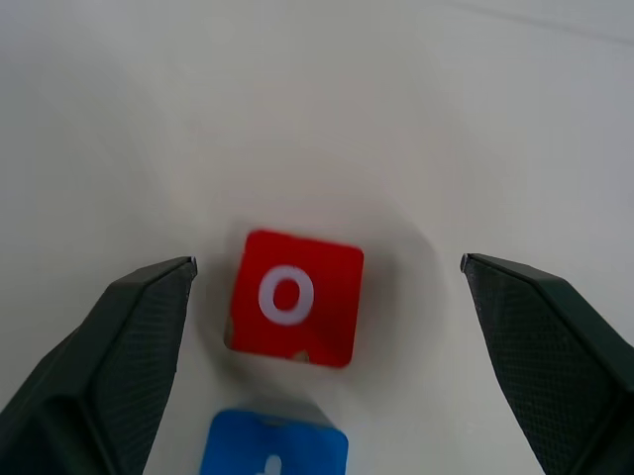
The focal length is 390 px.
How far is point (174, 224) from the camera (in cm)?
11.3
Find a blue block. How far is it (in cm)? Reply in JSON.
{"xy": [274, 446], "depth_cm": 9.1}
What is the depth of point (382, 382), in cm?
10.4
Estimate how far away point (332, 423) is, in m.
0.099
